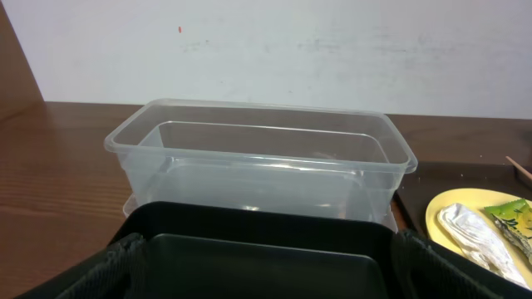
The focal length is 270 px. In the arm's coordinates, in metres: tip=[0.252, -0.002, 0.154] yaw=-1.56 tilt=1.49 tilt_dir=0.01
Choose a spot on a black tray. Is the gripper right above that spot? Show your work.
Black tray: at (258, 257)
Where the gripper would land: below the image
Offset right in the image ≈ -0.001 m
Offset up in the image ≈ 0.115 m
Image right, in the arm's axes = (cos(yaw), sin(yaw)) = (cos(-1.56), sin(-1.56)) = (0.011, -1.000)
Image up, in the arm's axes = (-sin(yaw), cos(yaw)) = (1.000, 0.011)
Move = offset right × image right + offset up × image up = -0.001 × (0.011, -1.000) + 0.115 × (1.000, 0.011) = (0.115, 0.002) m
New position = tip + move = (0.252, -0.002) + (0.115, 0.002) = (0.367, 0.000) m
Length of the move = √(0.115² + 0.002²) = 0.115 m
Lined up (within 0.02 m)? 0.115 ≥ 0.02, so no
